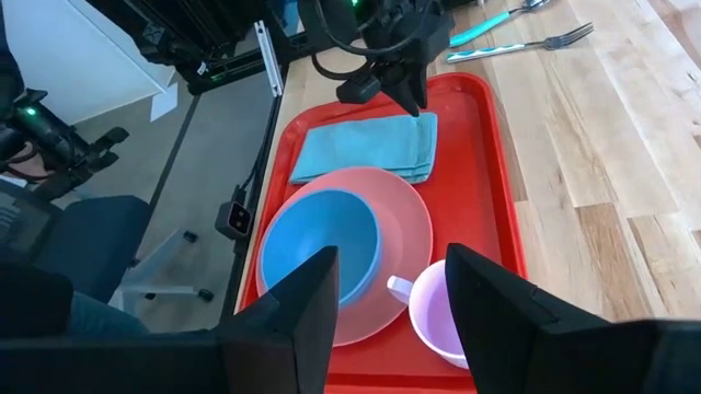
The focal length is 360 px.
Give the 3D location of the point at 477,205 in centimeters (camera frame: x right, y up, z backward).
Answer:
(14.7, -0.9, -43.5)

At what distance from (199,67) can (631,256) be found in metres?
0.892

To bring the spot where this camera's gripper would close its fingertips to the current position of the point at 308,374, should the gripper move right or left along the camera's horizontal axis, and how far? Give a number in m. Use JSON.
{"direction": "left", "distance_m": 0.020}

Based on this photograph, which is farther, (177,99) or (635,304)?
(177,99)

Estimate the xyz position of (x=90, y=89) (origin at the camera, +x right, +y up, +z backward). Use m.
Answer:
(-2.250, 0.918, -2.962)

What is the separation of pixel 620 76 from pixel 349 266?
0.430 metres

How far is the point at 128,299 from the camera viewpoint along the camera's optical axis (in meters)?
1.631

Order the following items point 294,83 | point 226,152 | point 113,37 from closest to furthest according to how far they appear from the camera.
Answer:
1. point 294,83
2. point 226,152
3. point 113,37

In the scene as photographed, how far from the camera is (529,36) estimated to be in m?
0.561

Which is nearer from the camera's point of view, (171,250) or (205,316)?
(205,316)

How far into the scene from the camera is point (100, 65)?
2.761 m

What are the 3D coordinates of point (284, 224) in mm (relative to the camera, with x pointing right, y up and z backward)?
(-92, -34, -451)

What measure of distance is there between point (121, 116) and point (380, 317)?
11.618 ft

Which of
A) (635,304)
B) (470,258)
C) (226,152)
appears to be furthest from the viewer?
(226,152)

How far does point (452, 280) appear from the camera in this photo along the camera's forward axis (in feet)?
0.313

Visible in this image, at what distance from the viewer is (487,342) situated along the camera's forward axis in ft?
0.252

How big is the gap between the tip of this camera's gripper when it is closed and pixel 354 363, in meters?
0.320

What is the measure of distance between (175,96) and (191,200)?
127.3cm

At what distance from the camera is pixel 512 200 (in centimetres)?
41.3

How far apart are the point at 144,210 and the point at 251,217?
1.036 m

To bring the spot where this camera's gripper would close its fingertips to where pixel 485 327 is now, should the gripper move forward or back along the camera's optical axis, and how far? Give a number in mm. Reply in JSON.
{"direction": "back", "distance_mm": 32}

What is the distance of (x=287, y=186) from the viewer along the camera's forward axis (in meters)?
0.576

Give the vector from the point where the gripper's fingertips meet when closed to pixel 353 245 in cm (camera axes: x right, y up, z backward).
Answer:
(-1.5, -4.0, -32.6)

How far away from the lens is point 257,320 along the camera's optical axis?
2.45 inches

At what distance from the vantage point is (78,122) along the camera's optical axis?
10.967 ft

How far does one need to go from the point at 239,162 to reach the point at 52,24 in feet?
5.872

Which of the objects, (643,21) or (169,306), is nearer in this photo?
(643,21)
